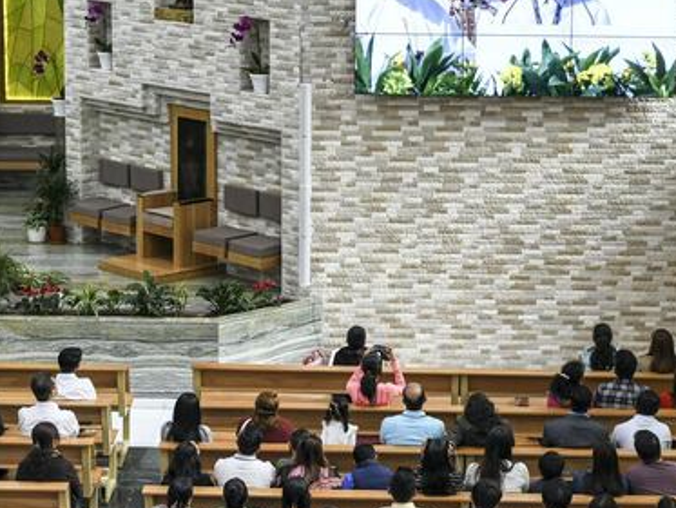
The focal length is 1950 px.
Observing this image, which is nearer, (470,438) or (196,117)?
(470,438)

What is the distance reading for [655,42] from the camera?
16.5 metres

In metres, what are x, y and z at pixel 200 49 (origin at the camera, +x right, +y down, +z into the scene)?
(-1.30, -1.92, 18.34)

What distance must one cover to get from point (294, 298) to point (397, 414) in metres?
4.83

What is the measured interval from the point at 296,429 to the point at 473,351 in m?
4.47

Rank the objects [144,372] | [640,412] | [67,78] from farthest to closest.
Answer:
[67,78] → [144,372] → [640,412]

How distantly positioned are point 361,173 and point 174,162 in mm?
2730

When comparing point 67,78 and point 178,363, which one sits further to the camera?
point 67,78

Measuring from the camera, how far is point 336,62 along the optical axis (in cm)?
1694

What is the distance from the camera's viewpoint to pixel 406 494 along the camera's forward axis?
1031 cm

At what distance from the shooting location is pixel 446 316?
17.3 m

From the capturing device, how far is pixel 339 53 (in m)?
16.9

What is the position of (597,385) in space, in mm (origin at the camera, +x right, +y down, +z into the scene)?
(1865, 945, 14093)

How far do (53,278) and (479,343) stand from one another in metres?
3.81

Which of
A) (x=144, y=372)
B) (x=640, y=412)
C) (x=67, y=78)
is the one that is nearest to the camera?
(x=640, y=412)

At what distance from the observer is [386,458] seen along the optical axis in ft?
40.2

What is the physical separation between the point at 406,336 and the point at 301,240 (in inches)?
49.8

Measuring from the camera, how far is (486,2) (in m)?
16.4

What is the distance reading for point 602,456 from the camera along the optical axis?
11.0 meters

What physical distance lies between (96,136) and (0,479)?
819 centimetres

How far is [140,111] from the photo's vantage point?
19.2 meters

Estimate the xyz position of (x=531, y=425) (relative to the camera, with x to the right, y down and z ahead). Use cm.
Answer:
(131, 116, 1327)

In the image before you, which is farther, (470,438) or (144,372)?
(144,372)
